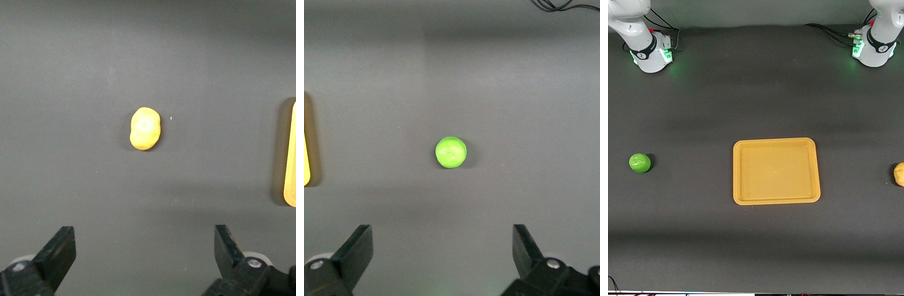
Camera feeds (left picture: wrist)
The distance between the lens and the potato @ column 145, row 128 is 51cm.
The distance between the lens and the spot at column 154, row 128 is 51cm.
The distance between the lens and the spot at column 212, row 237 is 59cm.
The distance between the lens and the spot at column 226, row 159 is 56cm.
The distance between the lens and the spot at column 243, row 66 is 54cm.
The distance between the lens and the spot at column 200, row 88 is 55cm.
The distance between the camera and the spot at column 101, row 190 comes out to 59cm.
